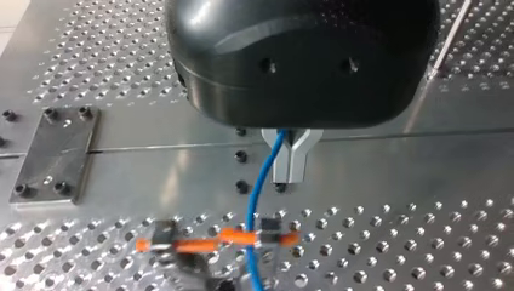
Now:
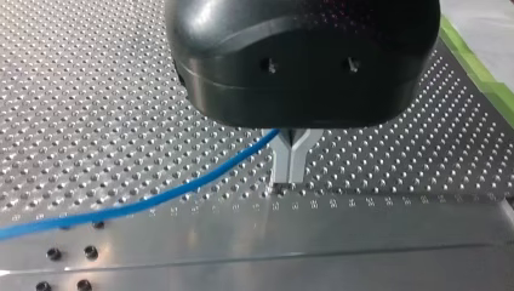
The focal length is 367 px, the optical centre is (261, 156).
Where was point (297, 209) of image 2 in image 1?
[467, 91]
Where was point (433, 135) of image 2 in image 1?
out of view
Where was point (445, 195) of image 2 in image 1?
out of view
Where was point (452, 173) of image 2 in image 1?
out of view
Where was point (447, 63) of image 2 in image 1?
out of view
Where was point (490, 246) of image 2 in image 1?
out of view
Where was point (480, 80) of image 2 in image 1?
out of view
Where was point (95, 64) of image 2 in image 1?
out of view
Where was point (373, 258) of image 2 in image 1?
out of view
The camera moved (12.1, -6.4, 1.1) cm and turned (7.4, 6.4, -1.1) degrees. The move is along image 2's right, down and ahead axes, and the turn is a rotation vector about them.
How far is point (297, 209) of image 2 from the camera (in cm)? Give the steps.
Match in image 1: (467, 91)
Lens distortion: small
With the camera's turn undone = (467, 91) rotated by (-7.4, -6.4, 1.1) degrees = (414, 145)
Shift in x = 414 − 297 = 117 px
Pixels from centre = 414 − 261 = 153 px
Depth = (focal length × move right − pixels from centre × move ahead) ÷ shift = (367 × 12.1 − 153 × 1.1) ÷ 117 = (4440.7 − 168.3) ÷ 117 = 4272.4 ÷ 117 = 36.5 cm
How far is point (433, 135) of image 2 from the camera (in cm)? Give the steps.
Match in image 1: out of view, so can't triangulate
Depth by eye ≈ 46.5 cm
